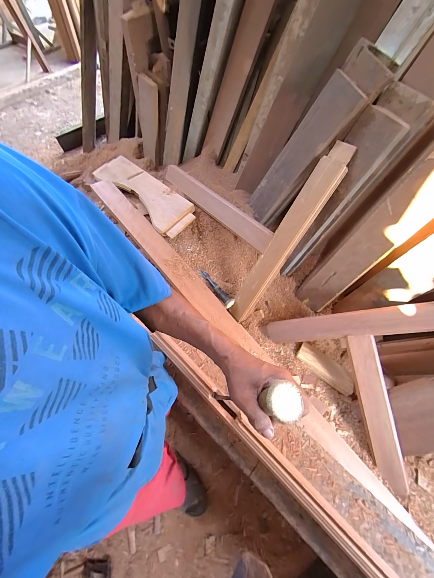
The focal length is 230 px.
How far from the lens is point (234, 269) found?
0.981 meters

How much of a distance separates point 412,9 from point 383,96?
0.211 meters

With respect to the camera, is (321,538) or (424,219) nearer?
(321,538)

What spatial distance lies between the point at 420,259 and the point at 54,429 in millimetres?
919

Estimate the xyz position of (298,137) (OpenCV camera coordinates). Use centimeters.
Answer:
(26.8, -50.0, 75.1)

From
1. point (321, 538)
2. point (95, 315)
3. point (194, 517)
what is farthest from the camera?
point (194, 517)

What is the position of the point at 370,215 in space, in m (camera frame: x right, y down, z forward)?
(0.464, -0.222, 0.689)

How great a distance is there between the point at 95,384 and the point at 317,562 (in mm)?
1212

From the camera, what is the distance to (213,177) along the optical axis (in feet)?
3.521

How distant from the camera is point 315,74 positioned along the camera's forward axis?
2.356 ft

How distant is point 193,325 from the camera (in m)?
0.365

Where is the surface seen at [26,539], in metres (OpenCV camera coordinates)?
(-0.168, 0.221, 0.200)

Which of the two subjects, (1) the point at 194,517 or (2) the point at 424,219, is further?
(1) the point at 194,517

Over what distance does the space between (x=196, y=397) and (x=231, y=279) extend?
508mm

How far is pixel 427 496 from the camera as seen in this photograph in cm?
78.7

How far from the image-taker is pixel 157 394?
463mm

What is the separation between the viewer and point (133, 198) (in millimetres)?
1119

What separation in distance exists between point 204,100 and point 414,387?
4.175 feet

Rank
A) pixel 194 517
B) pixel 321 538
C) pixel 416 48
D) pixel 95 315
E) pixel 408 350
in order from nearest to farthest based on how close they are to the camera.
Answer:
pixel 95 315 → pixel 321 538 → pixel 416 48 → pixel 408 350 → pixel 194 517

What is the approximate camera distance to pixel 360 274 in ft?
2.625

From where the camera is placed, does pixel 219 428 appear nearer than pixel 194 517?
Yes

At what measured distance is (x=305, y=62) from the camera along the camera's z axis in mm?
688

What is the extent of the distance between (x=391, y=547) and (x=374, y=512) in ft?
0.200
